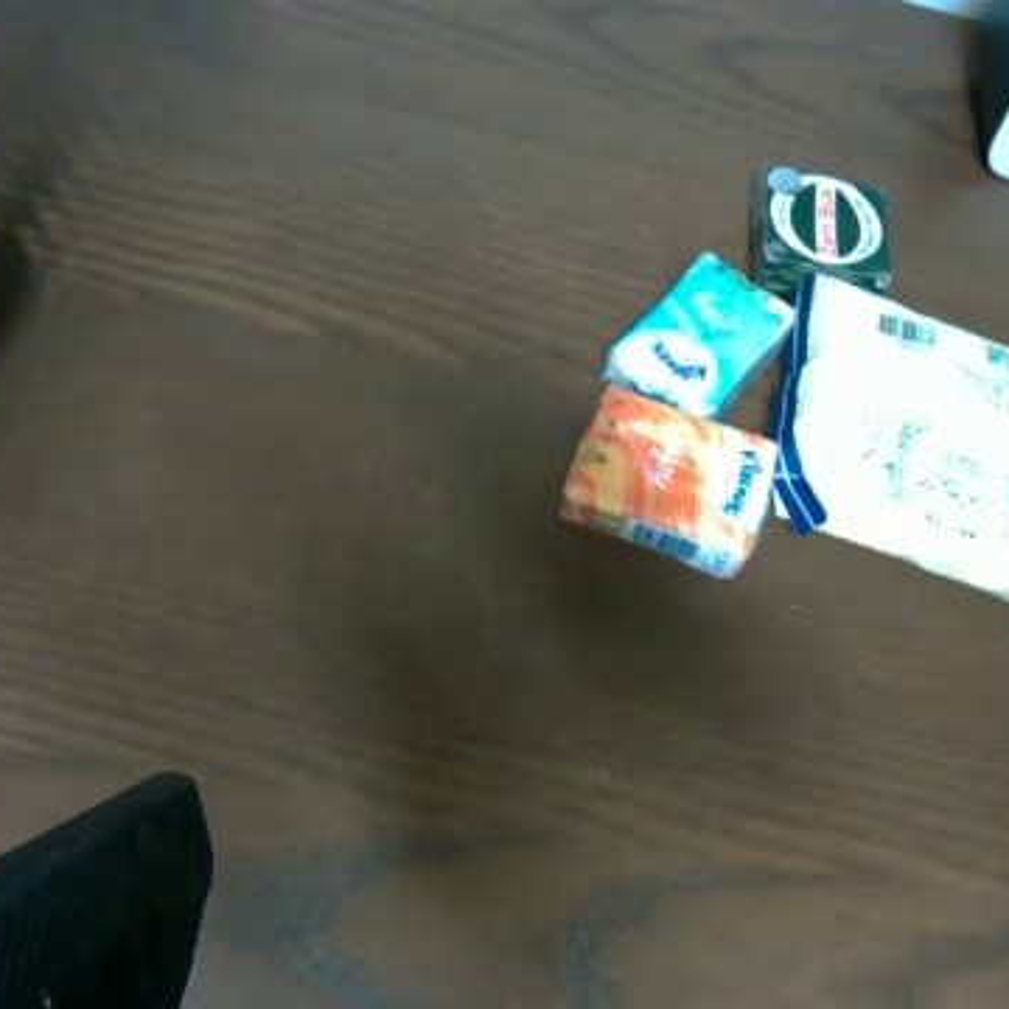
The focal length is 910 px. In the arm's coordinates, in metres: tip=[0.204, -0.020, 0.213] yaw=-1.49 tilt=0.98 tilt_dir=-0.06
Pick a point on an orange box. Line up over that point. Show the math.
Orange box: at (668, 480)
Going straight down, the gripper lands at: (491, 947)
Offset right in the image ~ 0.051 m
Offset up in the image ~ 0.158 m
Image right, in the arm's axes = (cos(yaw), sin(yaw)) = (cos(-1.49), sin(-1.49)) = (0.081, -0.997)
Image up, in the arm's axes = (-sin(yaw), cos(yaw)) = (0.997, 0.081)
Move = offset right * image right + offset up * image up = 0.051 * (0.081, -0.997) + 0.158 * (0.997, 0.081) = (0.162, -0.038) m
Goal = tip + move = (0.204, -0.020) + (0.162, -0.038) = (0.366, -0.058) m
Distance to move = sqrt(0.162**2 + (-0.038)**2) = 0.166 m
Lined up to begin with (within 0.02 m)? 0.166 >= 0.02, so no
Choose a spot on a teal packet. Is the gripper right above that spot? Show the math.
Teal packet: at (693, 351)
Going straight down, the gripper lands at: (491, 947)
Offset right in the image ~ 0.061 m
Offset up in the image ~ 0.218 m
Image right, in the arm's axes = (cos(yaw), sin(yaw)) = (cos(-1.49), sin(-1.49)) = (0.081, -0.997)
Image up, in the arm's axes = (-sin(yaw), cos(yaw)) = (0.997, 0.081)
Move = offset right * image right + offset up * image up = 0.061 * (0.081, -0.997) + 0.218 * (0.997, 0.081) = (0.222, -0.043) m
Goal = tip + move = (0.204, -0.020) + (0.222, -0.043) = (0.426, -0.063) m
Distance to move = sqrt(0.222**2 + (-0.043)**2) = 0.226 m
Lined up (within 0.02 m)? 0.226 >= 0.02, so no
